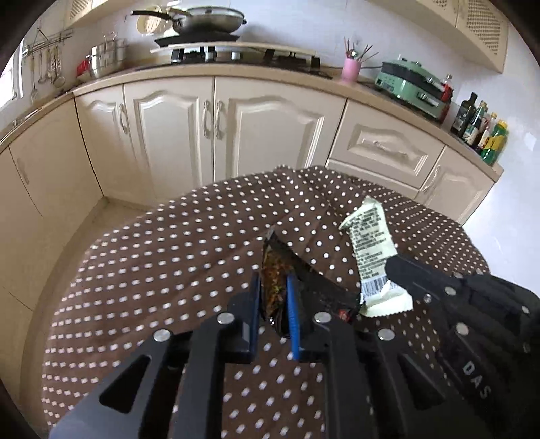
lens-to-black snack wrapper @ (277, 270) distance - 13.1 cm.
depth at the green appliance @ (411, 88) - 50.9 cm.
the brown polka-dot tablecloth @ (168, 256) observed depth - 15.1 cm.
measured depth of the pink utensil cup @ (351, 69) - 71.0 cm.
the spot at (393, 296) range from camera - 12.4 cm.
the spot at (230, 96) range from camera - 55.8 cm.
